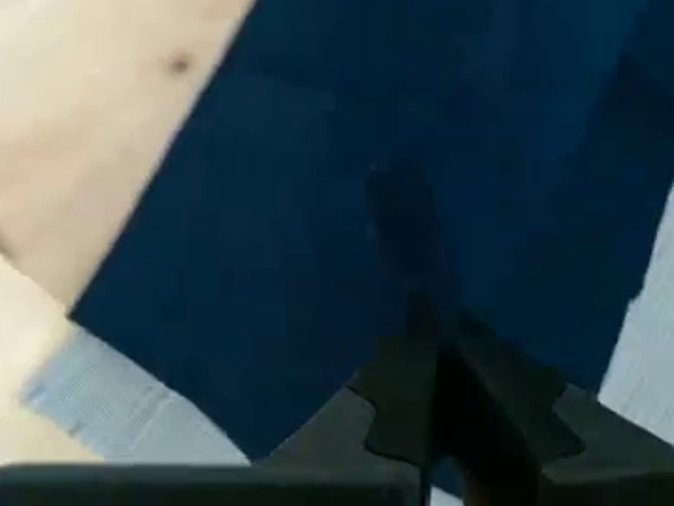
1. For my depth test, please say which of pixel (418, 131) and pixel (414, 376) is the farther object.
pixel (418, 131)
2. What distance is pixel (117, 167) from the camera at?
approximately 9.5 inches
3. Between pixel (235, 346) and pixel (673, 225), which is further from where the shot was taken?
pixel (673, 225)
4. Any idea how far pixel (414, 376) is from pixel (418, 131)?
approximately 8.2 inches
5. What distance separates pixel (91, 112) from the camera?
approximately 9.4 inches
